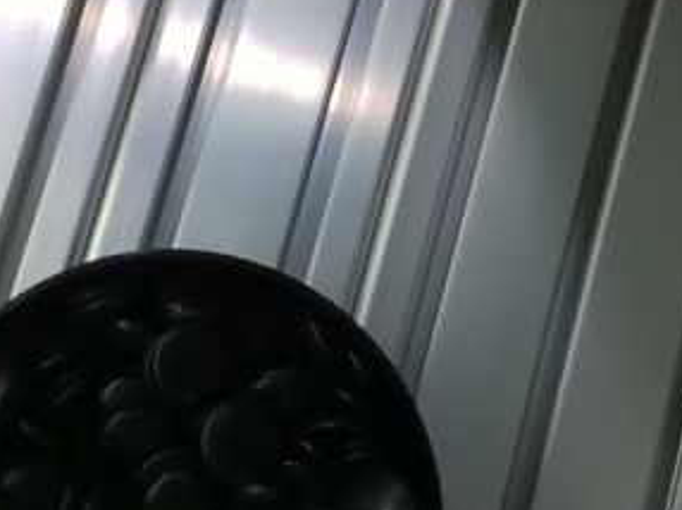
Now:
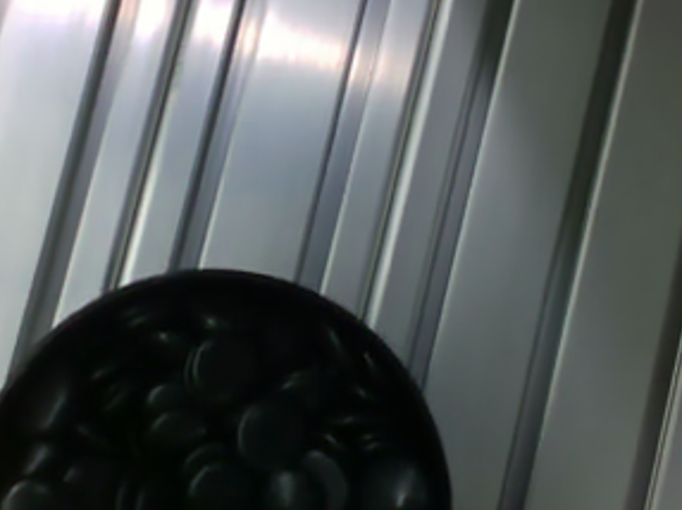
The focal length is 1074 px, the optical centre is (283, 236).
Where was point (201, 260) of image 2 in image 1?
[170, 247]
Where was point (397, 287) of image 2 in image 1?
[389, 285]
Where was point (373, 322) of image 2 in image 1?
[361, 324]
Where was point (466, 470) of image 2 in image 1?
[460, 492]
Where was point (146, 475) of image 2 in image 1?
[98, 481]
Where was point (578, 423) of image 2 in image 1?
[586, 443]
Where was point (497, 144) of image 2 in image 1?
[503, 132]
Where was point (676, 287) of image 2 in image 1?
out of view
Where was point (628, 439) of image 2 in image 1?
[641, 463]
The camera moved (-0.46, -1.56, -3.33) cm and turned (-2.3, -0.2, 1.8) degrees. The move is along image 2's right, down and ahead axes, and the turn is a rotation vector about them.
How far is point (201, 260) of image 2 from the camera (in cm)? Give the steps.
Same point in image 1: (170, 247)
Lens distortion: small
Corrected for the turn = (170, 247) rotated by (2.3, 0.2, -1.8) degrees = (173, 207)
Disparity in y = 207 - 260 = -53 px
Pixels from centre = 207 - 236 = -29 px
Depth = (focal length × move down - pixels from centre × move ahead) / disparity = (1074 × (-1.56) - (-29) × (-3.33)) / (-53) = (-1675.44 - 96.57) / (-53) = -1772.01 / (-53) = 33.4 cm
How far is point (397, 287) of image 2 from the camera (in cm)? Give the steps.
Same point in image 1: (389, 285)
Lens distortion: small
Corrected for the turn = (389, 285) rotated by (2.3, 0.2, -1.8) degrees = (393, 238)
Disparity in y = 238 - 287 = -49 px
Pixels from centre = 238 - 236 = 2 px
Depth = (focal length × move down - pixels from centre × move ahead) / disparity = (1074 × (-1.56) - 2 × (-3.33)) / (-49) = (-1675.44 - (-6.66)) / (-49) = -1668.78 / (-49) = 34.1 cm
